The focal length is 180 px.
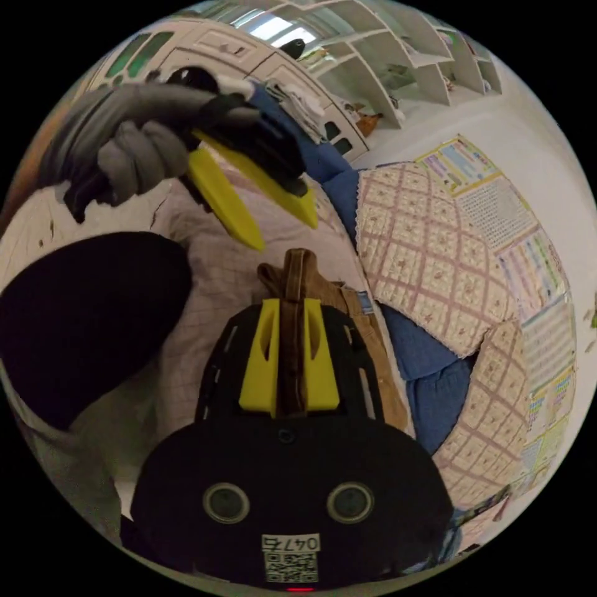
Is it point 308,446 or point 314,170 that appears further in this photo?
point 314,170

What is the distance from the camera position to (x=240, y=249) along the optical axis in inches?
11.35

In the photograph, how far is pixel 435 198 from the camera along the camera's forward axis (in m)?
0.613

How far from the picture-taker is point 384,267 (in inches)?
25.72

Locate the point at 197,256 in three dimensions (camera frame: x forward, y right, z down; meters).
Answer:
(0.238, -0.151, -0.071)

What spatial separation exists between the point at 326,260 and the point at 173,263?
15.04 inches

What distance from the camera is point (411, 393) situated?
1.974 ft

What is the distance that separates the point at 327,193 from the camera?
2.884 ft

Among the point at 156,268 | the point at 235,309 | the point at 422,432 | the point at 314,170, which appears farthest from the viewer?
the point at 314,170

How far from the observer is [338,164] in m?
0.807

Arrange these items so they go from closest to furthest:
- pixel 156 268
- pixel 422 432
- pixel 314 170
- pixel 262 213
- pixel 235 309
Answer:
pixel 156 268
pixel 235 309
pixel 262 213
pixel 422 432
pixel 314 170

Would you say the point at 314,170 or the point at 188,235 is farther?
the point at 314,170

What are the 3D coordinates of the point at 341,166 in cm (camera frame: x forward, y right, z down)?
(82.3, 26.0, -79.1)

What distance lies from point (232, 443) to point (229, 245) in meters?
0.290

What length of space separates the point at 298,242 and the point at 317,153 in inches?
27.55

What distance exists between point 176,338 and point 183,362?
0.031 meters

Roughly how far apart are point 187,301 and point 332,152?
3.494ft

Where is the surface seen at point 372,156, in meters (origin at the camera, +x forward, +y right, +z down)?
(1.059, 0.626, -1.202)

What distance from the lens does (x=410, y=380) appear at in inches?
24.91

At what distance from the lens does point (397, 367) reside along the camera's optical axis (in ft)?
2.048

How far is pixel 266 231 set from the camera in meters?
0.353

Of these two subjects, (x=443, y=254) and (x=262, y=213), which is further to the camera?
(x=443, y=254)

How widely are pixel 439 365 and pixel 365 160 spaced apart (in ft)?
5.026
